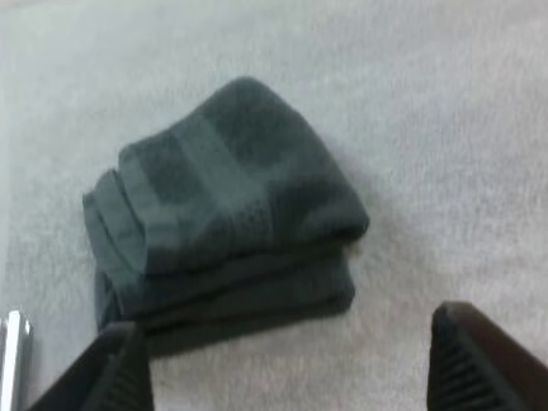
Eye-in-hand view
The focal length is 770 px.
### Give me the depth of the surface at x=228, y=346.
Maybe 17.5in.

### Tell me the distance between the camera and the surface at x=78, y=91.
Depth: 24.4in.

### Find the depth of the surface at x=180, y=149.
Estimated at 18.2in.

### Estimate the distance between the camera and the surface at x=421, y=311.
17.3in or so.

